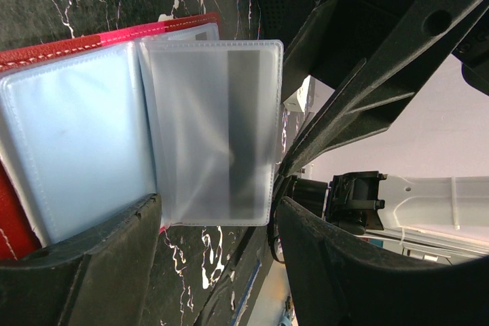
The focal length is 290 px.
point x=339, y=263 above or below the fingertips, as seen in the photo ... below
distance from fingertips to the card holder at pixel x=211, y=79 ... 6 centimeters
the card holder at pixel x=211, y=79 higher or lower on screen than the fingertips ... higher
